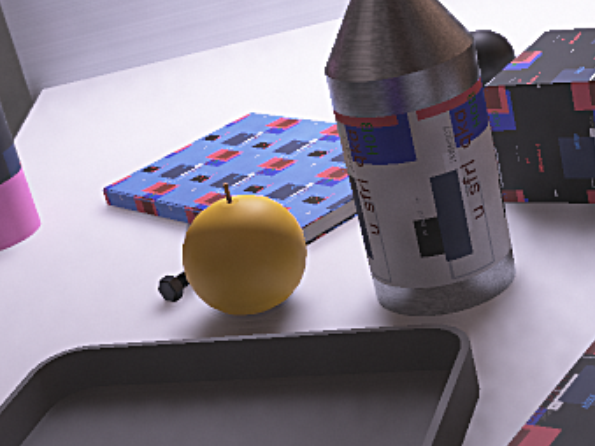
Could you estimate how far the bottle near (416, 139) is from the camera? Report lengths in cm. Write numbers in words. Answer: Sixty-two centimetres
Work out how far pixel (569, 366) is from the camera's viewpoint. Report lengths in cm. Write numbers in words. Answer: Fifty-nine centimetres
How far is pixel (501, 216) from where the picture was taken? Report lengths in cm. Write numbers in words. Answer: Sixty-six centimetres
